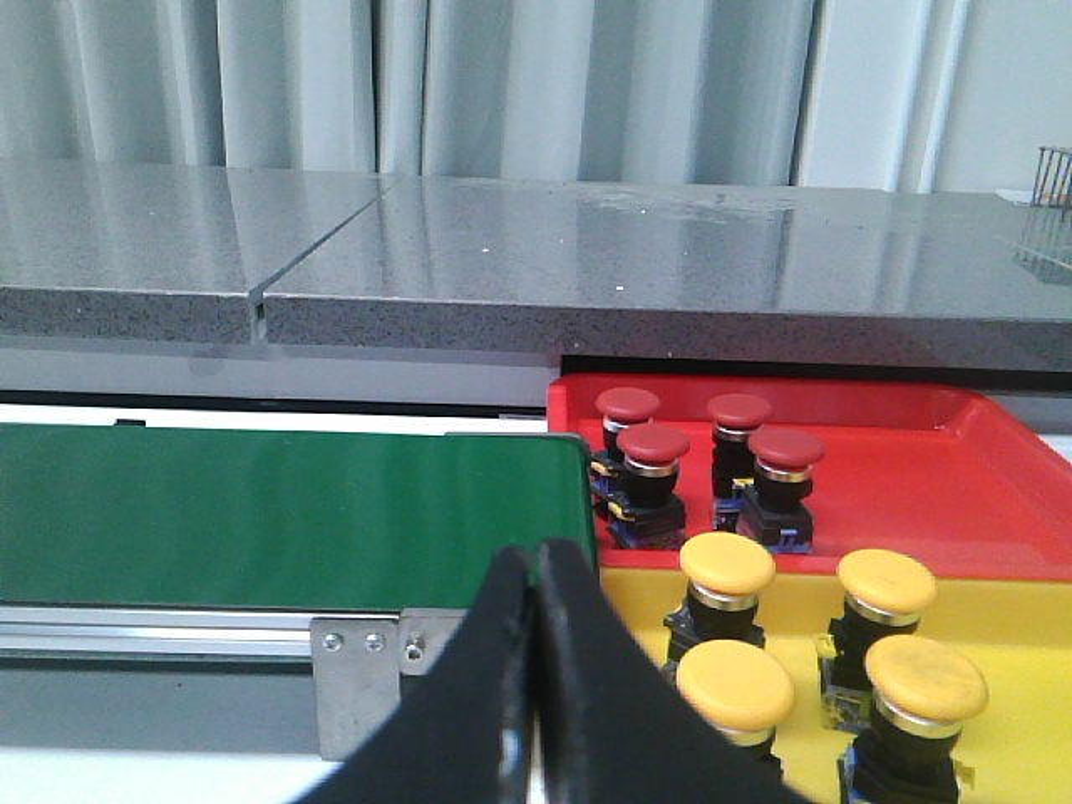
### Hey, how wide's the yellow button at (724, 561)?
0.038 meters

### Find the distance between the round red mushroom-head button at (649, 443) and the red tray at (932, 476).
0.248 meters

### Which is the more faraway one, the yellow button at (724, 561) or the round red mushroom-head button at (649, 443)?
the round red mushroom-head button

